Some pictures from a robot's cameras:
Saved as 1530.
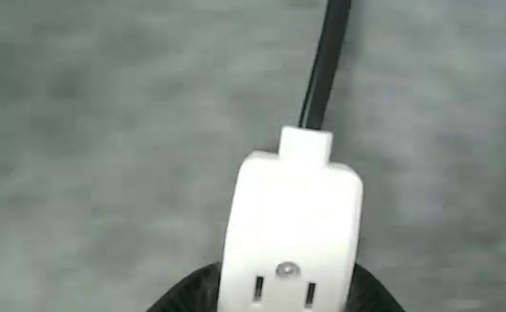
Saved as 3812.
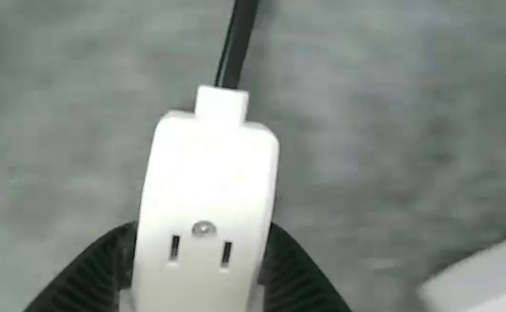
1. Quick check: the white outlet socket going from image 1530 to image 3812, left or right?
left
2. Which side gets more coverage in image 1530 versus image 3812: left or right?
left
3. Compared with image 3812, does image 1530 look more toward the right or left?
left
